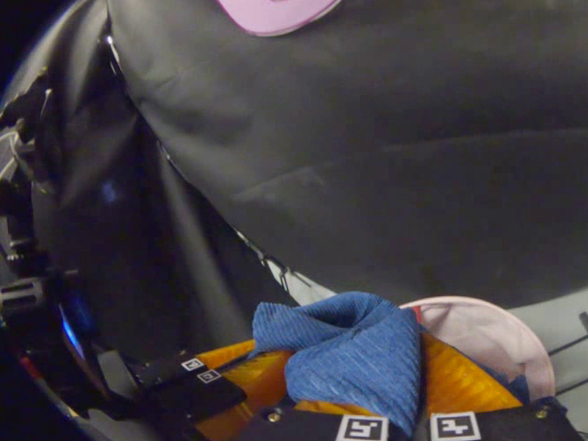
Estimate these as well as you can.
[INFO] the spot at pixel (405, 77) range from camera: 36 centimeters
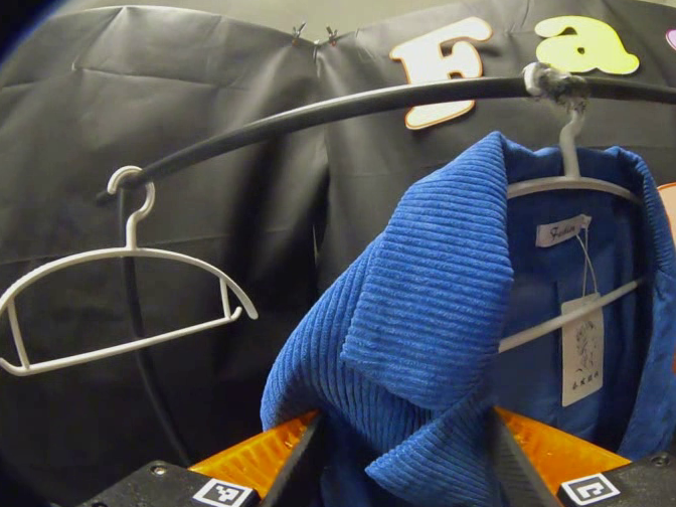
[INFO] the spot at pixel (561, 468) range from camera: 6 centimeters
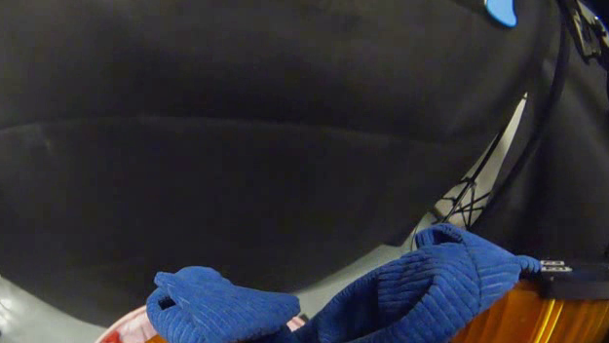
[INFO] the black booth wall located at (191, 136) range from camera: 46 centimeters
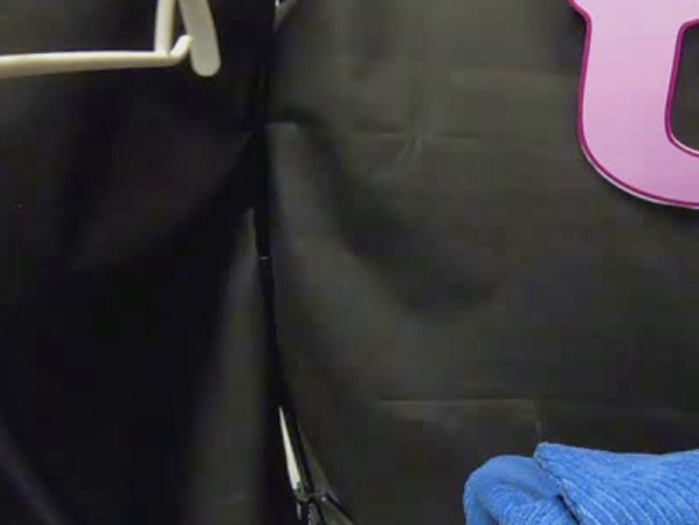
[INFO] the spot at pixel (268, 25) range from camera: 54 centimeters
